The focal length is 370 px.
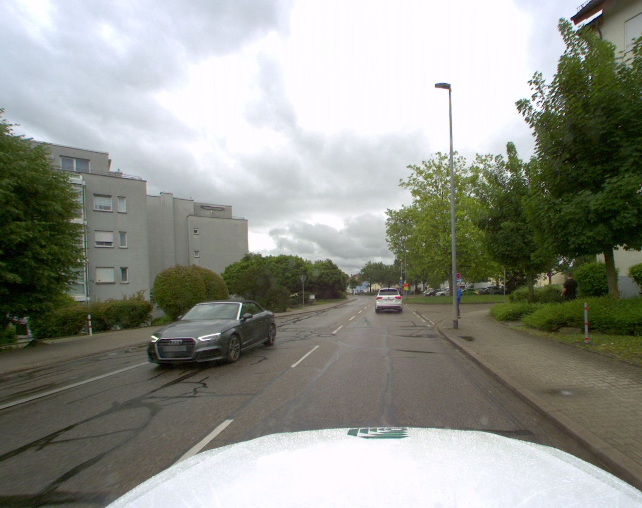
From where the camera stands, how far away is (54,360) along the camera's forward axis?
10.7 meters

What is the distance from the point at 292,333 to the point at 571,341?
904 centimetres

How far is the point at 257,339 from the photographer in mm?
9684

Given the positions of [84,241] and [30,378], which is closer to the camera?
[30,378]

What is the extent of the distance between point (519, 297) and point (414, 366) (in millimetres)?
13230

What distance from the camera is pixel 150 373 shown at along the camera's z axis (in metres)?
7.69

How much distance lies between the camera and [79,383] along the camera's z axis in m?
7.16

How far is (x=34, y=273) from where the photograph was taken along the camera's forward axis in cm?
1259

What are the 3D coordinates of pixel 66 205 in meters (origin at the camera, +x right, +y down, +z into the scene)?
(-8.30, -1.49, 13.75)

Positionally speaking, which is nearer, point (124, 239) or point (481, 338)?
point (481, 338)

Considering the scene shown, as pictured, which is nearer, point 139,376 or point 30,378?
point 139,376

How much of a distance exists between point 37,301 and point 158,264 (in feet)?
111

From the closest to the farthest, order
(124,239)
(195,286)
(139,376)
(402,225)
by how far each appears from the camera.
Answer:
1. (139,376)
2. (195,286)
3. (124,239)
4. (402,225)

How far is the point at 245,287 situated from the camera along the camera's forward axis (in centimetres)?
2914

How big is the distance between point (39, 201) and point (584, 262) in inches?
773

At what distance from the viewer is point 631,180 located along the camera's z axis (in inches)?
316

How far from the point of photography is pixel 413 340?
414 inches

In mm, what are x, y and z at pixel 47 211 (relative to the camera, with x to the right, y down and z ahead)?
(-8320, -1209, 12895)

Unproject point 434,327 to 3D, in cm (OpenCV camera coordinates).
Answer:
(449, 285, 1368)

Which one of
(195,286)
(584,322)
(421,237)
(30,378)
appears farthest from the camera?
(421,237)

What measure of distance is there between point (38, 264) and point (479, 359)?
13.3 m

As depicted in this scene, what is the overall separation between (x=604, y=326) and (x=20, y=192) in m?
17.3

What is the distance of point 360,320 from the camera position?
58.2 ft
